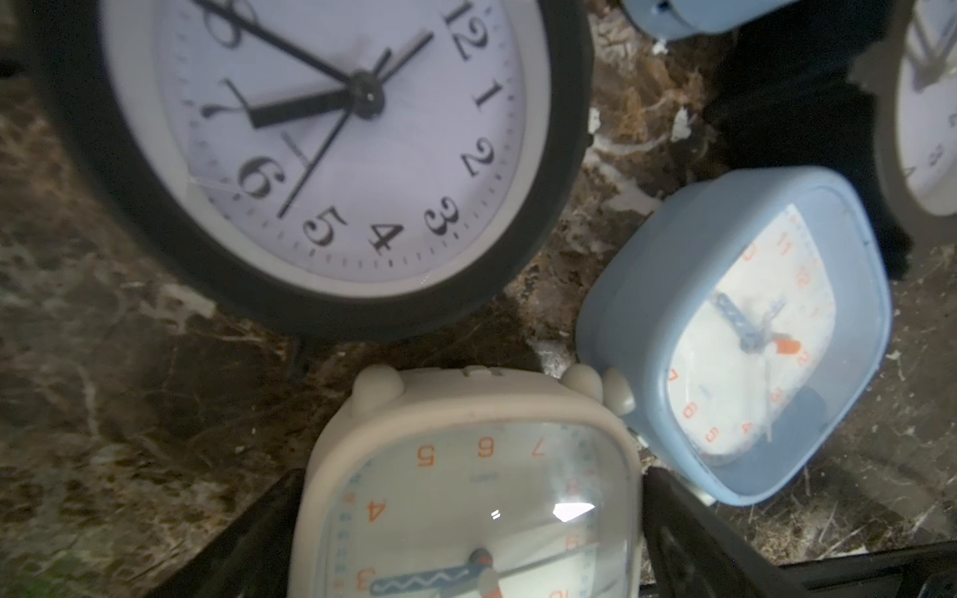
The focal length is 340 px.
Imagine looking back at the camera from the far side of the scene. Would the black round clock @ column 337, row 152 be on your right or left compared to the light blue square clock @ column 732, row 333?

Right.

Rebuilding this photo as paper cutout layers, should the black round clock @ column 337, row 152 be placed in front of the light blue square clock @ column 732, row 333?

Yes.

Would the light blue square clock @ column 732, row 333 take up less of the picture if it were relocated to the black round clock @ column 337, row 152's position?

No.

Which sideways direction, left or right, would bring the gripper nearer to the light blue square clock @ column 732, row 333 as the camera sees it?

Right.

